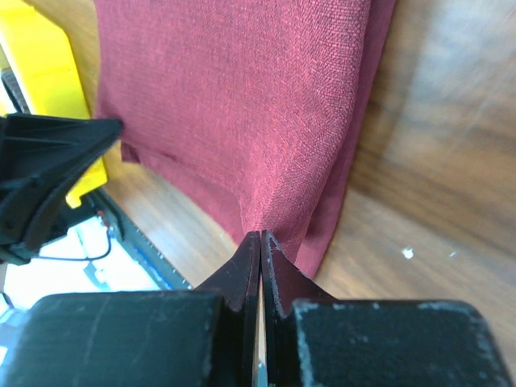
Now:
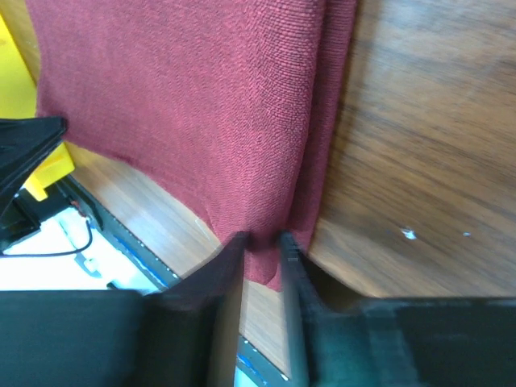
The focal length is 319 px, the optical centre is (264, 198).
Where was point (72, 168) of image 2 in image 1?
[105, 181]
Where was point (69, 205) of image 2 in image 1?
[95, 214]
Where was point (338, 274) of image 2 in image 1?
[346, 288]
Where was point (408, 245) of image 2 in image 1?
[407, 263]
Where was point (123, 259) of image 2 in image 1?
[139, 269]
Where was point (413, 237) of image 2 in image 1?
[411, 256]
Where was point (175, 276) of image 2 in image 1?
[189, 288]
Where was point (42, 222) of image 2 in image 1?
[69, 228]
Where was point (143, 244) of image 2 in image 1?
[162, 256]
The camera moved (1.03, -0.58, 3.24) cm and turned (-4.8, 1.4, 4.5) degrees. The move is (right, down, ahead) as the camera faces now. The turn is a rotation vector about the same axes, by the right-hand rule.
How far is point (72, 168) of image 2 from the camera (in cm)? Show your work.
In image 1: (105, 181)
Lens distortion: small
With the camera's turn undone = (105, 181) rotated by (4.8, -1.4, -4.5) degrees = (92, 167)
Disparity in x = 92 - 72 = 20 px
Pixels from centre = 92 - 264 = -172 px
Depth = (focal length · move right - pixels from centre · move ahead) / disparity = (319 · 1.03 - (-172) · 3.24) / 20 = (328.57 - (-557.28)) / 20 = 885.85 / 20 = 44.3 cm
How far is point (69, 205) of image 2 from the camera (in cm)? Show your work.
In image 1: (95, 214)
Lens distortion: small
With the camera's turn undone = (95, 214) rotated by (4.8, -1.4, -4.5) degrees = (86, 201)
Disparity in x = 86 - 69 = 17 px
Pixels from centre = 86 - 264 = -178 px
Depth = (focal length · move right - pixels from centre · move ahead) / disparity = (319 · 1.03 - (-178) · 3.24) / 17 = (328.57 - (-576.72)) / 17 = 905.29 / 17 = 53.3 cm
